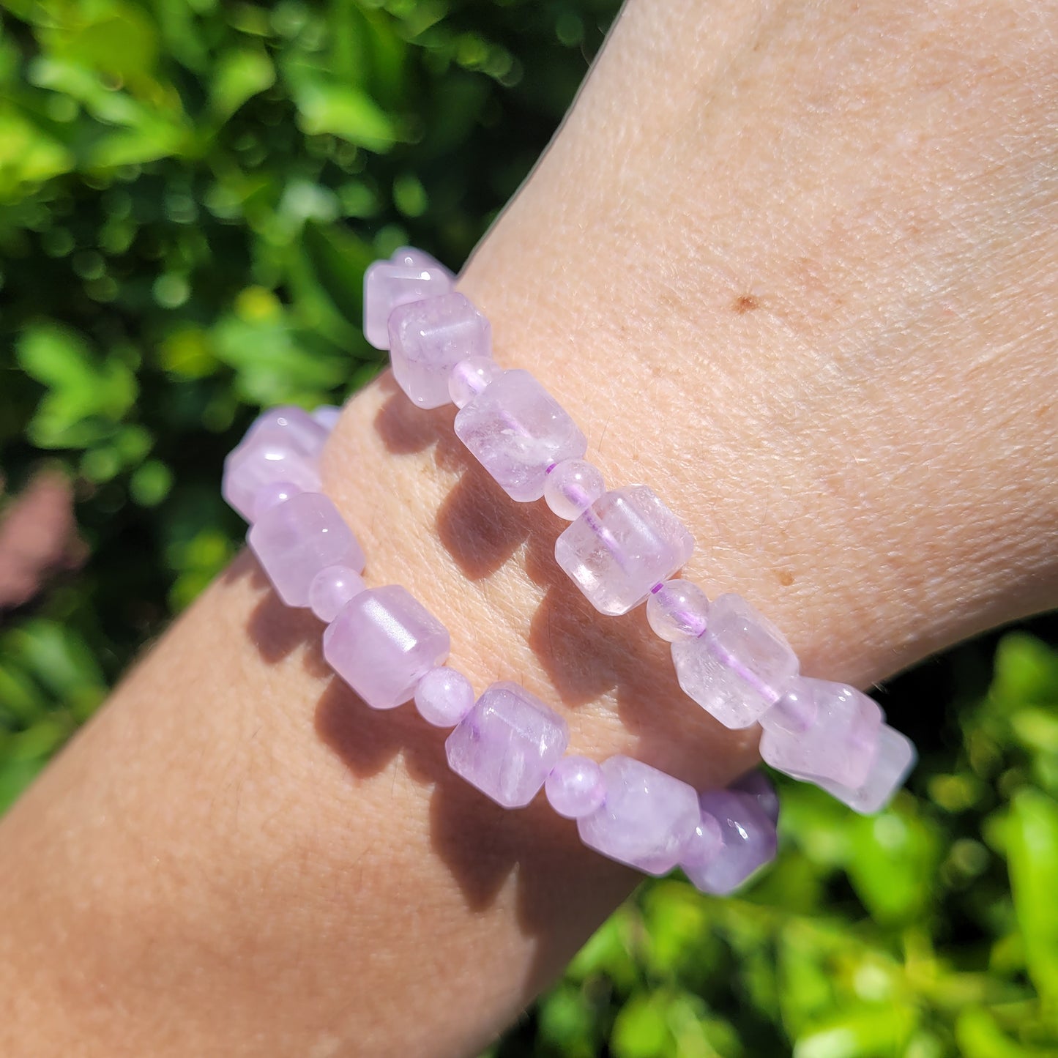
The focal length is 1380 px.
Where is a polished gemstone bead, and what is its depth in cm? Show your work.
Pixel: (623, 548)
Edges: (572, 580), (674, 514)
Apparent size = √((674 - 572)² + (580 - 514)²) = 121 px
Actual size ≈ 1.1 cm
Distance from the camera = focal length · actual size / apparent size = 1380 · 1.1 / 121 = 12.5 cm
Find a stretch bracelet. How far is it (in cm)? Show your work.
Pixel: (442, 695)
Edges: (226, 479), (730, 889)
Apparent size = √((730 - 226)² + (889 - 479)²) = 650 px
Actual size ≈ 6.0 cm
Distance from the camera = focal length · actual size / apparent size = 1380 · 6.0 / 650 = 12.7 cm
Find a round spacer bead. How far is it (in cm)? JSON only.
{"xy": [677, 611], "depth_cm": 12.5}
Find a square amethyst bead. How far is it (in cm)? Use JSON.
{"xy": [518, 433], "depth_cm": 12.3}
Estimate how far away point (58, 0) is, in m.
0.164
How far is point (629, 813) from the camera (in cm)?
12.6
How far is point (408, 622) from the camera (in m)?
0.127
